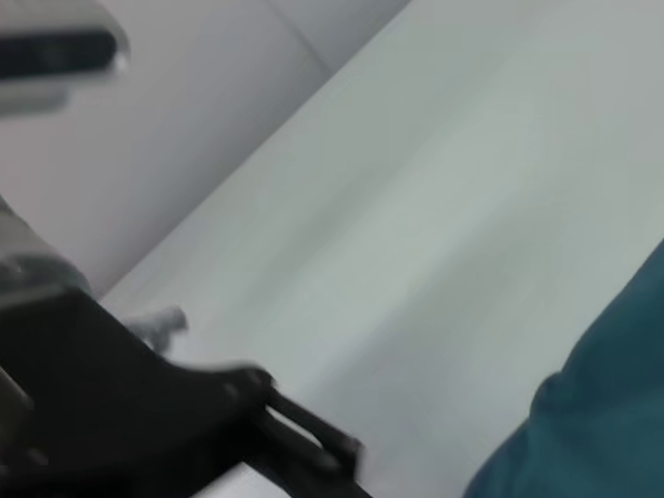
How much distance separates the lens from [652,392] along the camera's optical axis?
0.346m

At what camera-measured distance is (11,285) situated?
0.381m

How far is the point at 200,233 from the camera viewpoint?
773 mm

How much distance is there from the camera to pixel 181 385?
0.330 metres

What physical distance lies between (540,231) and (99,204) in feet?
1.536

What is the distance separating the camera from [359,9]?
88.3cm

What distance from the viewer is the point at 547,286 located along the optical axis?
1.485 feet

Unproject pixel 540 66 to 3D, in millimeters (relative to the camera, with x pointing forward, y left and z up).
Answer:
(605, -122, 107)

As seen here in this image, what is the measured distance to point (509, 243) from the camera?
496 mm

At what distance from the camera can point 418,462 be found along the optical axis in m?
0.427

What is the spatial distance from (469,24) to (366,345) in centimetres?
29.8

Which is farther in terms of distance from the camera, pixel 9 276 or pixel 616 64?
pixel 616 64

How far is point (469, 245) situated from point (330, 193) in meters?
0.172

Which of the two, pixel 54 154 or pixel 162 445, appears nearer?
pixel 162 445

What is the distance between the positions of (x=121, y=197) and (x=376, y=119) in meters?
0.256

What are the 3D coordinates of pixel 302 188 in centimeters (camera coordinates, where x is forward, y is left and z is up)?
(70.9, 2.0, 4.1)

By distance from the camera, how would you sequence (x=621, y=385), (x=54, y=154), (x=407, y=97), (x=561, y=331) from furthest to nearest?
(x=54, y=154) > (x=407, y=97) > (x=561, y=331) > (x=621, y=385)

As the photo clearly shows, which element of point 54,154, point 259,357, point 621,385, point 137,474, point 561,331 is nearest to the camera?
point 137,474

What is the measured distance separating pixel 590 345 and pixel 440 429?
85mm

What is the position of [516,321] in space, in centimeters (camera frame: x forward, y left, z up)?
(45.0, -8.0, -3.2)

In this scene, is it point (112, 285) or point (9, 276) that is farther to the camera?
point (112, 285)

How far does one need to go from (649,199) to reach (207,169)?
1.627ft

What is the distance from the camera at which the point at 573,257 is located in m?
0.455
